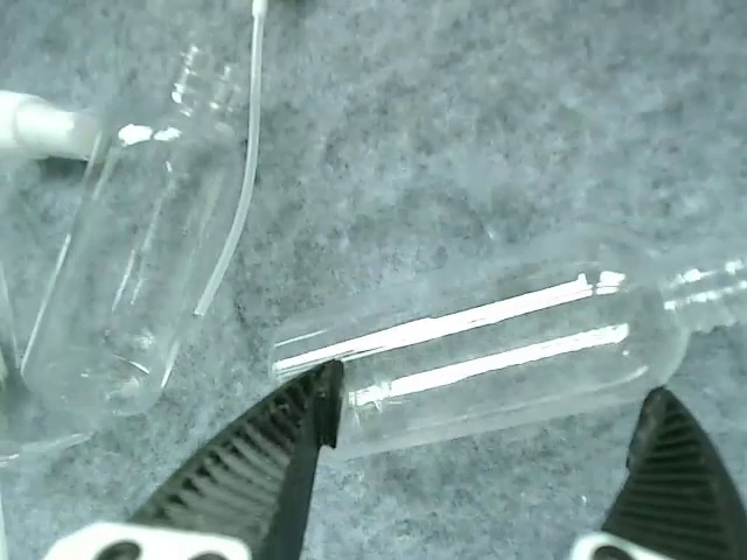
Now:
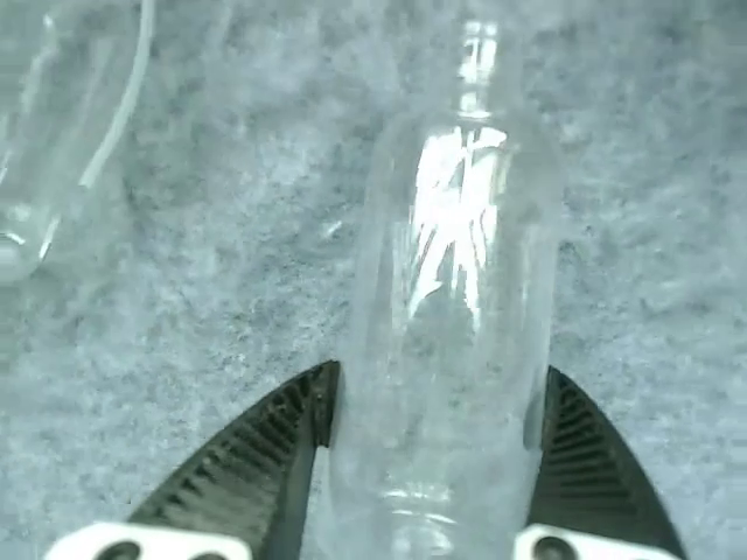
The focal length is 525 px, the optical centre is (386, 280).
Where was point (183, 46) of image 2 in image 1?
[285, 171]
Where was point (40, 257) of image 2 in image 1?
[162, 385]
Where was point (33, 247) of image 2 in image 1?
[156, 376]
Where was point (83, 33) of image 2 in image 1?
[196, 172]
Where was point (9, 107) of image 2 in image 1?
[135, 246]
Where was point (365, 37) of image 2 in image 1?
[460, 143]
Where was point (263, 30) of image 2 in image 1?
[357, 147]
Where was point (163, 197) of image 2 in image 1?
[271, 314]
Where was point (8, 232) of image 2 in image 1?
[135, 362]
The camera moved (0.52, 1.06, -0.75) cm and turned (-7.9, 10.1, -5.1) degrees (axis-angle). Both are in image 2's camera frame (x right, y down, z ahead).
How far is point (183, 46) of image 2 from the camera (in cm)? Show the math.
In image 1: (285, 171)
Lens distortion: small
Corrected for the turn = (285, 171) rotated by (7.9, -10.1, 5.1) degrees = (193, 71)
Shift in y = 71 - 46 = 25 px
Pixels from centre = 71 - 280 = -209 px
Depth = (focal length * move down - pixels from centre * move ahead) / shift = (525 * 1.06 - (-209) * (-0.75)) / 25 = (556.5 - 156.75) / 25 = 399.75 / 25 = 16.0 cm
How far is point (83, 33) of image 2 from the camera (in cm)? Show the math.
In image 1: (196, 172)
Lens distortion: small
Corrected for the turn = (196, 172) rotated by (7.9, -10.1, 5.1) degrees = (87, 57)
Shift in y = 57 - 33 = 24 px
Pixels from centre = 57 - 280 = -223 px
Depth = (focal length * move down - pixels from centre * move ahead) / shift = (525 * 1.06 - (-223) * (-0.75)) / 24 = (556.5 - 167.25) / 24 = 389.25 / 24 = 16.2 cm
